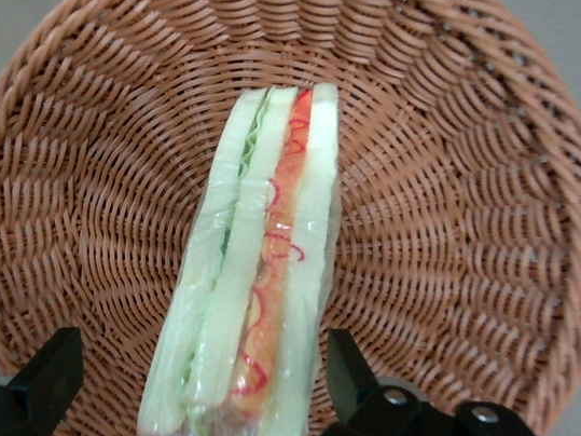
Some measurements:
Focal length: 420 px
Panning which way, right or left, would be a mistake if you want the reddish-brown wicker basket seen at x=85, y=207 centred in the shot? Answer: right
Pulling the reddish-brown wicker basket seen at x=85, y=207 to centre it in the picture: is the leading edge its left or right side? Answer: right
